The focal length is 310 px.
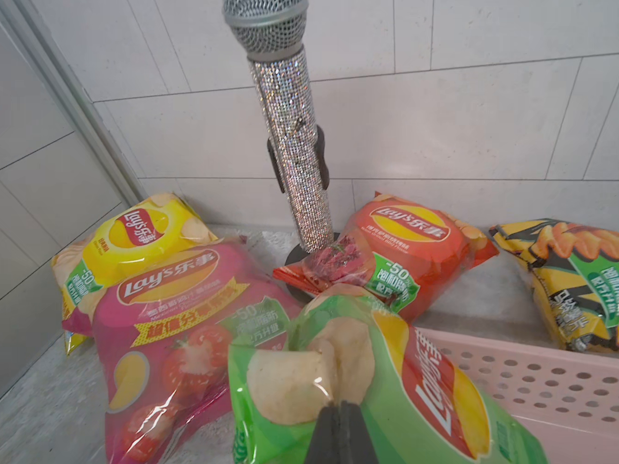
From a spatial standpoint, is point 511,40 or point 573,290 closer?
point 573,290

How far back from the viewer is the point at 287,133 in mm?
233

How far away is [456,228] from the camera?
0.317 meters

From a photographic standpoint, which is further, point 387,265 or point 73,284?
point 73,284

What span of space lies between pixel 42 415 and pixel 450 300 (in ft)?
1.531

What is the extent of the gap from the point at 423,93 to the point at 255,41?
21.8 cm

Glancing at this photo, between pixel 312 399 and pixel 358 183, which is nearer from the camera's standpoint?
pixel 312 399

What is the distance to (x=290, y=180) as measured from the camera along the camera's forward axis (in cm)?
26.7

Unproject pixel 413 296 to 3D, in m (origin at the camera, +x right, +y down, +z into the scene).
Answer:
(0.091, 0.053, 0.260)

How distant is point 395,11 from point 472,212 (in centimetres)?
24.2

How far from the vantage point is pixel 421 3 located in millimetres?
290

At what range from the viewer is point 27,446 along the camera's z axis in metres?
0.342

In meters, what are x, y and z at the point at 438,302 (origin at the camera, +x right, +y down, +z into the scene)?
(0.147, 0.075, 0.337)

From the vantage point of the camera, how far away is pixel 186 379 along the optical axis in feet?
0.750

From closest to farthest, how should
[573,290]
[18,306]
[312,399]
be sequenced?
[312,399] → [573,290] → [18,306]

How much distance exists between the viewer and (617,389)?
0.186m

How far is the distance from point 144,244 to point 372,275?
0.317m

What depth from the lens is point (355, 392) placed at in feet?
0.316

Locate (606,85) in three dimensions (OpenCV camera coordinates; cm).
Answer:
(28.2, -13.0, 27.2)

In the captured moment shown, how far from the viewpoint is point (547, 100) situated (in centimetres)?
29.7

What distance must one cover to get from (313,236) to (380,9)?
0.718ft

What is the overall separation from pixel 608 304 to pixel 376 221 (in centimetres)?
19.6

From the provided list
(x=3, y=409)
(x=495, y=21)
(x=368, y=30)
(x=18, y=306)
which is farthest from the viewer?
(x=18, y=306)
